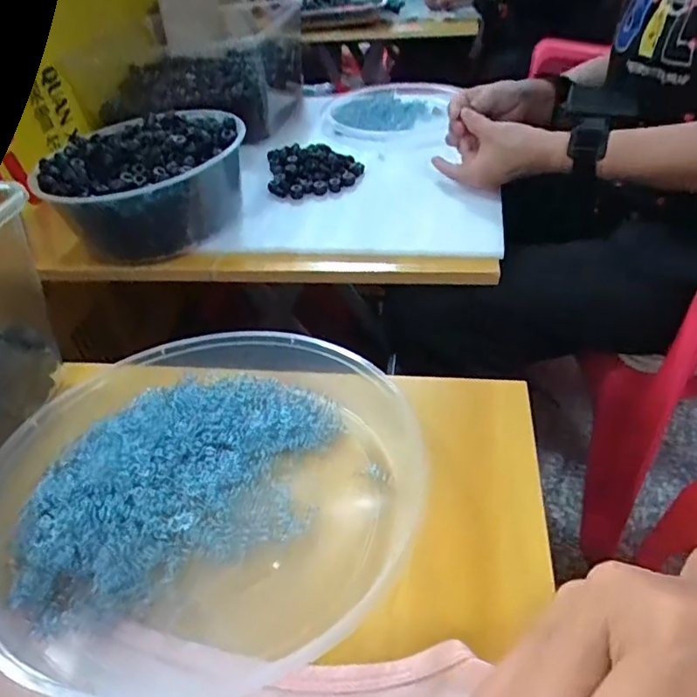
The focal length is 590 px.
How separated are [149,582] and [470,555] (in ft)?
0.527

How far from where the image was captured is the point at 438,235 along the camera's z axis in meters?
0.691

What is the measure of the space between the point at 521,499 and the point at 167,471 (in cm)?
20.0

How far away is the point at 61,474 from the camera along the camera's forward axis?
0.337 m

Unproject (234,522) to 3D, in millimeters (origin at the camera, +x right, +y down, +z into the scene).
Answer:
(-61, 94, 314)

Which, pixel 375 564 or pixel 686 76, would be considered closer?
pixel 375 564

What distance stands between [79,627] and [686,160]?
0.627m

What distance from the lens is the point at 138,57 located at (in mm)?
938

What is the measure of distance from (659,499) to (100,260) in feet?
2.913

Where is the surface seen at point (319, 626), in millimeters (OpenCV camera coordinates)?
(-14, 129, 271)

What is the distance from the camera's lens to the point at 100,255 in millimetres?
631

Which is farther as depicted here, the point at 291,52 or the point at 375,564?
the point at 291,52

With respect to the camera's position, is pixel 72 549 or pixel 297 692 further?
pixel 72 549

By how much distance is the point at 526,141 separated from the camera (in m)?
0.624

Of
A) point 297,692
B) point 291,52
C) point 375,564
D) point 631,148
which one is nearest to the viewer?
point 297,692

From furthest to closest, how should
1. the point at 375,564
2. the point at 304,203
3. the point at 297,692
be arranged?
the point at 304,203 > the point at 375,564 > the point at 297,692

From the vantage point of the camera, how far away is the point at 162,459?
13.30 inches

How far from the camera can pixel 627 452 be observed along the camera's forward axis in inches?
29.48

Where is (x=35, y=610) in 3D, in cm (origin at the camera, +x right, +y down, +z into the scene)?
(-14.8, 12.4, 27.6)

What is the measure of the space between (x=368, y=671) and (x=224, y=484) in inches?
4.99

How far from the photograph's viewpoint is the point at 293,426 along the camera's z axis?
1.188ft

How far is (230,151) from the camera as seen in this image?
24.54 inches

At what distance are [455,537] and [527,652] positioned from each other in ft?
0.438
